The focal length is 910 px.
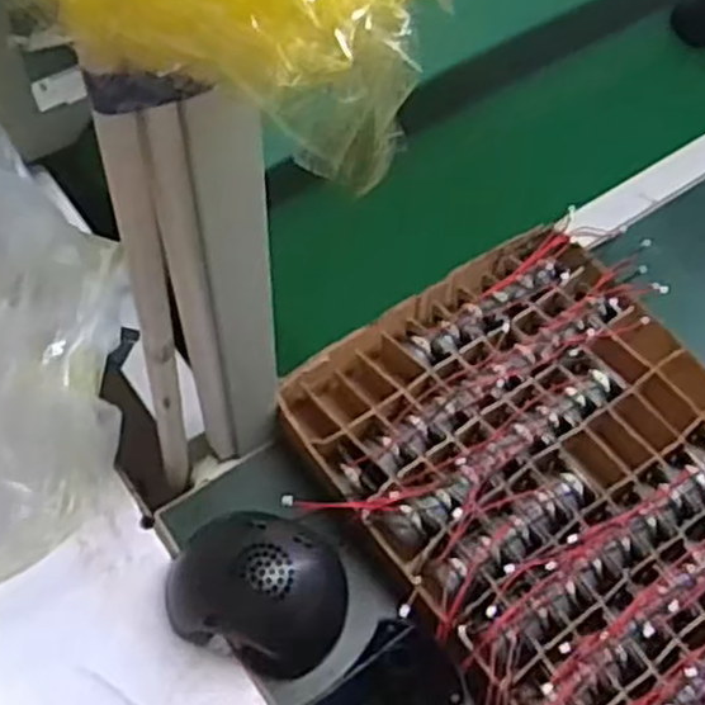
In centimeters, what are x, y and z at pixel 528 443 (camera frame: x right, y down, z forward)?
(14.0, 7.2, 72.9)

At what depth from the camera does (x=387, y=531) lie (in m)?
0.69

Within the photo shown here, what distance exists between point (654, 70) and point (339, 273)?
1.580 feet

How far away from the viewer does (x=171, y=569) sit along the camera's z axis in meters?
0.69

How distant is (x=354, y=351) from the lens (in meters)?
0.75

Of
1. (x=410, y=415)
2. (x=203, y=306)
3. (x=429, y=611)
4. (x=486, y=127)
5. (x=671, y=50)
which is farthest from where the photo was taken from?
(x=486, y=127)

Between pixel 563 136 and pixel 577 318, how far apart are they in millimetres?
471

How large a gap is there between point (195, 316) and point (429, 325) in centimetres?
27.0

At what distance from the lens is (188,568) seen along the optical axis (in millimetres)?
666

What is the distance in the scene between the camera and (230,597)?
0.64 metres

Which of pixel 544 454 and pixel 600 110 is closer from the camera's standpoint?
pixel 544 454

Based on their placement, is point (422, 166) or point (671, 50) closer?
point (671, 50)

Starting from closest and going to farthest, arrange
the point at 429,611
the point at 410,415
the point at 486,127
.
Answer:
1. the point at 429,611
2. the point at 410,415
3. the point at 486,127

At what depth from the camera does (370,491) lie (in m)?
0.70

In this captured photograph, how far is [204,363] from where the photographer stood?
61.4 cm

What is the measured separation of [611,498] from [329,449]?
223mm

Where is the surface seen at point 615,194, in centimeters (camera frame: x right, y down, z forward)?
(27.4, -16.5, 94.2)

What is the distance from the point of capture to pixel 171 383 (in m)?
0.63

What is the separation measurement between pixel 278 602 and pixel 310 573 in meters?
0.03

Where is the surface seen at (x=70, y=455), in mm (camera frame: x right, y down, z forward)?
(-211, 77, 694)

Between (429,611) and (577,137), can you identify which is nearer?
(429,611)

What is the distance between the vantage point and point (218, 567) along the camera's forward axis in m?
0.65

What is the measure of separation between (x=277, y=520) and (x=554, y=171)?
27.50 inches
